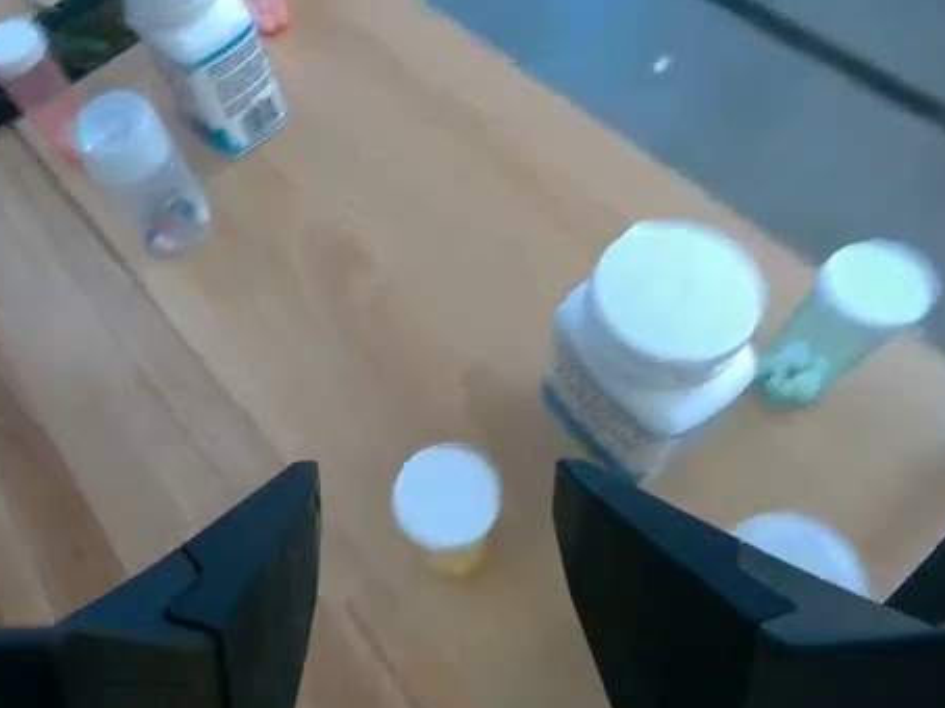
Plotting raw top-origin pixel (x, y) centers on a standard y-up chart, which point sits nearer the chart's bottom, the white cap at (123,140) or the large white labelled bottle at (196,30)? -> the large white labelled bottle
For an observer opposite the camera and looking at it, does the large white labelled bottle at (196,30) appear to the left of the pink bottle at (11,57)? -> yes
